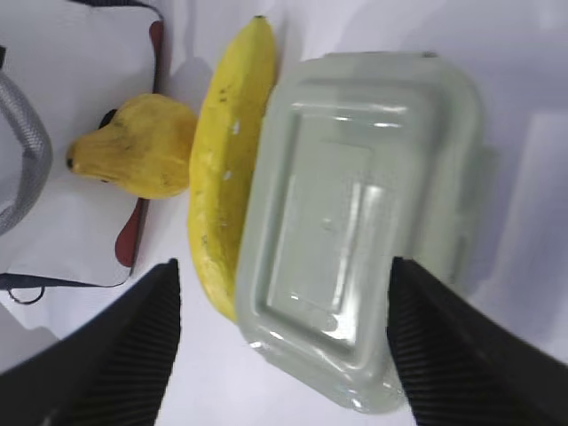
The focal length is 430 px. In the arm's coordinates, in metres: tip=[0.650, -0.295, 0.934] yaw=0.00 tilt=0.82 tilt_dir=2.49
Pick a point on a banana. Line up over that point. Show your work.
Banana: at (226, 160)
Spot straight below the gripper: (378, 266)
Gap right in the image ≈ -0.116 m
Gap up in the image ≈ 0.053 m
Image right, in the arm's axes = (cos(yaw), sin(yaw)) = (cos(0.00), sin(0.00)) = (1.000, 0.000)
Image up, in the arm's axes = (-sin(yaw), cos(yaw)) = (0.000, 1.000)
Move = gap right * image right + gap up * image up = -0.116 * (1.000, 0.000) + 0.053 * (0.000, 1.000) = (-0.116, 0.053) m
Target = tip + move = (0.650, -0.295) + (-0.116, 0.053) = (0.534, -0.242) m
Distance to move = sqrt((-0.116)^2 + 0.053^2) = 0.128 m
Lined up already (within 0.02 m)? 0.128 >= 0.02, so no
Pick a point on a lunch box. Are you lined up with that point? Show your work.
Lunch box: at (356, 221)
Spot straight below the gripper: (378, 266)
Gap right in the image ≈ -0.009 m
Gap up in the image ≈ 0.017 m
Image right, in the arm's axes = (cos(yaw), sin(yaw)) = (cos(0.00), sin(0.00)) = (1.000, 0.000)
Image up, in the arm's axes = (-sin(yaw), cos(yaw)) = (0.000, 1.000)
Move = gap right * image right + gap up * image up = -0.009 * (1.000, 0.000) + 0.017 * (0.000, 1.000) = (-0.009, 0.017) m
Target = tip + move = (0.650, -0.295) + (-0.009, 0.017) = (0.641, -0.278) m
Distance to move = sqrt((-0.009)^2 + 0.017^2) = 0.019 m
Lined up (within 0.02 m)? 0.019 < 0.02, so yes
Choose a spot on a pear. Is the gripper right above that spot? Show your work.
Pear: at (137, 146)
Spot straight below the gripper: (378, 266)
Gap right in the image ≈ -0.172 m
Gap up in the image ≈ 0.064 m
Image right, in the arm's axes = (cos(yaw), sin(yaw)) = (cos(0.00), sin(0.00)) = (1.000, 0.000)
Image up, in the arm's axes = (-sin(yaw), cos(yaw)) = (0.000, 1.000)
Move = gap right * image right + gap up * image up = -0.172 * (1.000, 0.000) + 0.064 * (0.000, 1.000) = (-0.172, 0.064) m
Target = tip + move = (0.650, -0.295) + (-0.172, 0.064) = (0.478, -0.231) m
Distance to move = sqrt((-0.172)^2 + 0.064^2) = 0.184 m
Lined up (within 0.02 m)? 0.184 >= 0.02, so no
